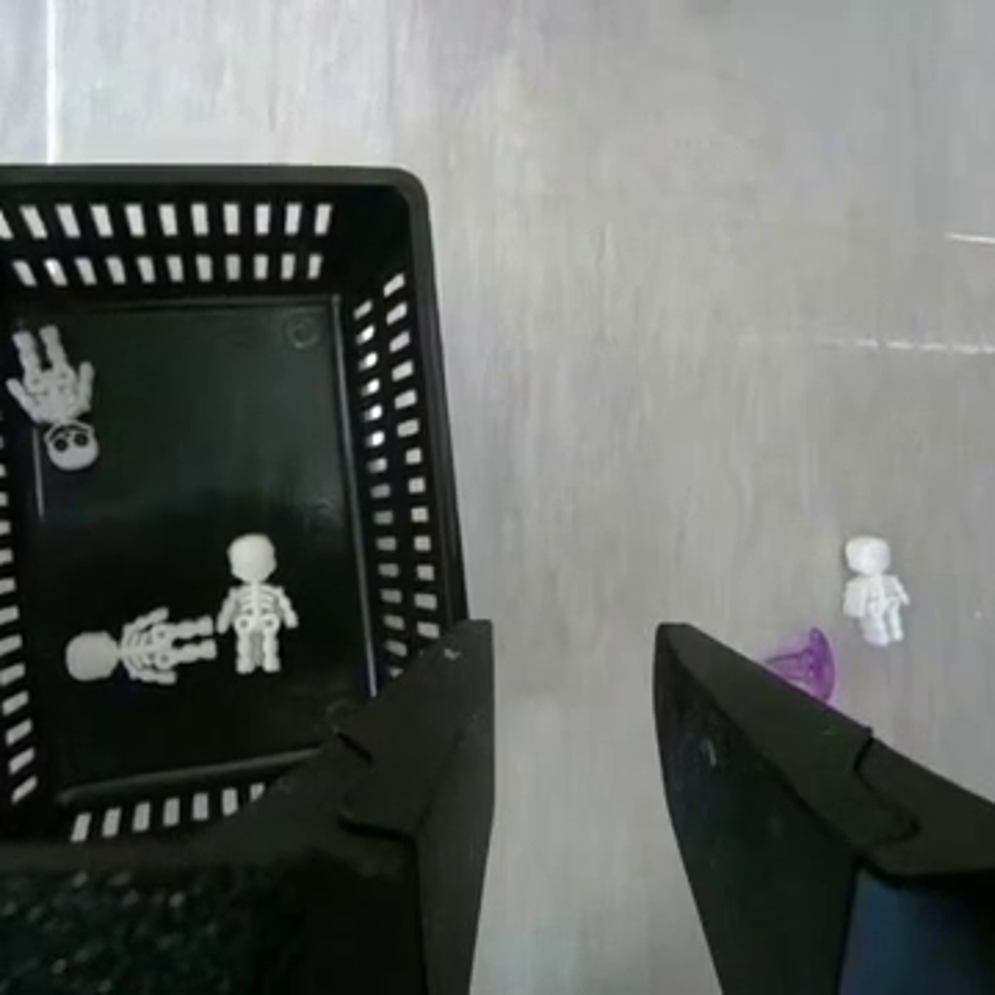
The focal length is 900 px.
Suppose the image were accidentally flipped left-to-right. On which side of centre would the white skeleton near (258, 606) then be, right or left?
right
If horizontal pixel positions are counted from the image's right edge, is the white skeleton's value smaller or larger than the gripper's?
larger
